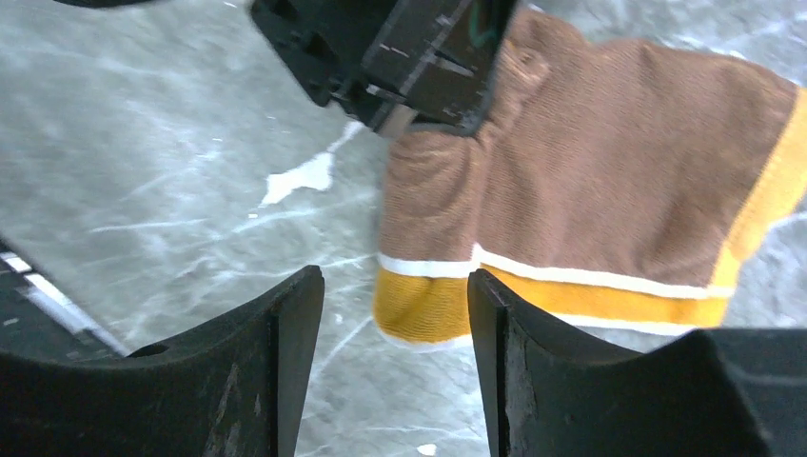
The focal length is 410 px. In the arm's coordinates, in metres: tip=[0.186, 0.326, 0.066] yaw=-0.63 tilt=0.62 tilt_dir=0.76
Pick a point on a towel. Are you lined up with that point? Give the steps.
Towel: pixel (609, 195)
Going straight down, the gripper lands at: (389, 250)
Error right in the image ≈ 0.105 m
Error up in the image ≈ 0.020 m
Image right, in the arm's axes = (cos(yaw), sin(yaw)) = (cos(-0.63), sin(-0.63)) = (0.808, -0.589)
Image up, in the arm's axes = (-sin(yaw), cos(yaw)) = (0.589, 0.808)
Move = error right × image right + error up × image up = 0.105 × (0.808, -0.589) + 0.020 × (0.589, 0.808) = (0.097, -0.046) m
Target = tip + move = (0.186, 0.326) + (0.097, -0.046) = (0.283, 0.280) m
Distance to move = √(0.097² + (-0.046)²) = 0.107 m
Lined up (within 0.02 m)? 0.107 ≥ 0.02, so no
